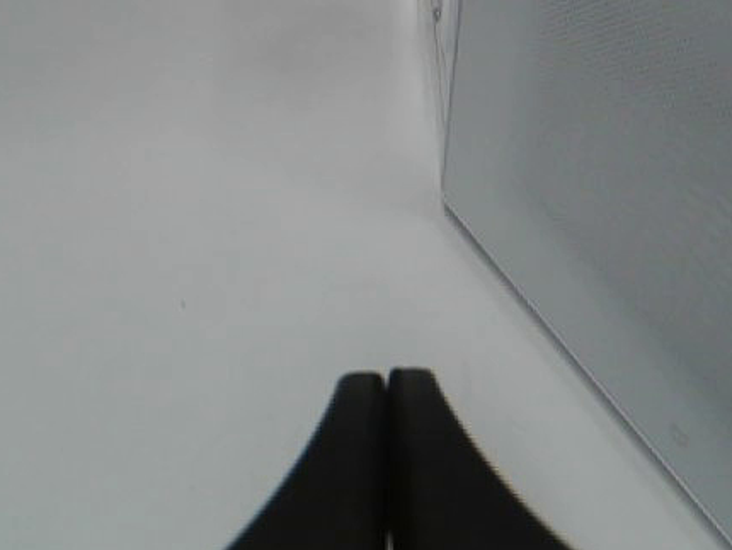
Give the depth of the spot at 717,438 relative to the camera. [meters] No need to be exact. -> 0.33 meters.
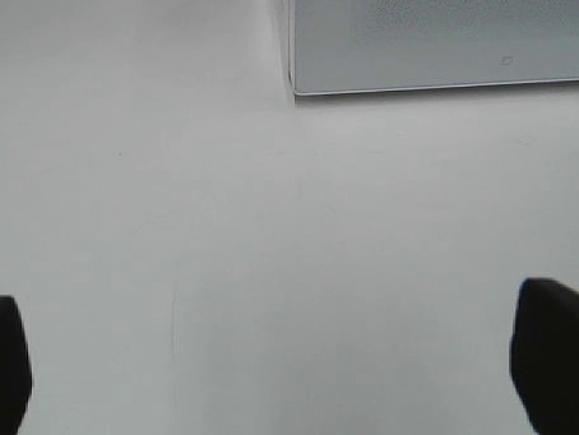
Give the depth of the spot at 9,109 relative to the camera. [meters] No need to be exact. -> 0.54 meters.
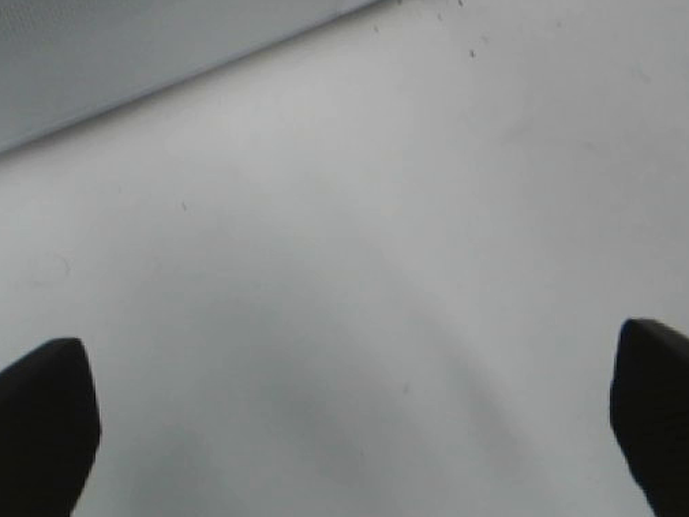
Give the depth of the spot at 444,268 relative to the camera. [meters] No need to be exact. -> 0.28 meters.
